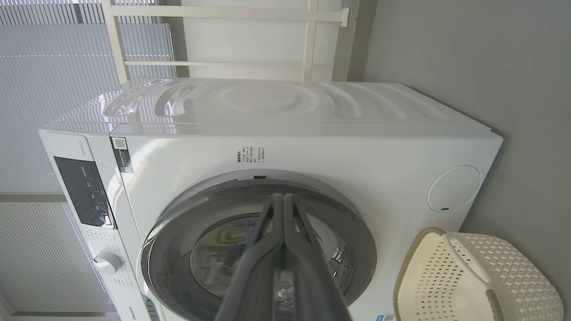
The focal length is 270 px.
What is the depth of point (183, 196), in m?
0.449
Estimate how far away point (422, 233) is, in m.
0.514
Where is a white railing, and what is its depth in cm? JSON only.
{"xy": [226, 13], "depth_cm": 105.3}
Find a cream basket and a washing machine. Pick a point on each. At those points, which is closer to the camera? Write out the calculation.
Cream basket: pixel (472, 296), depth ≈ 55.6 cm
Washing machine: pixel (308, 136), depth ≈ 42.7 cm
Depths: 42.7 < 55.6
Closer: washing machine
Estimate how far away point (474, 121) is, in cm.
51.0
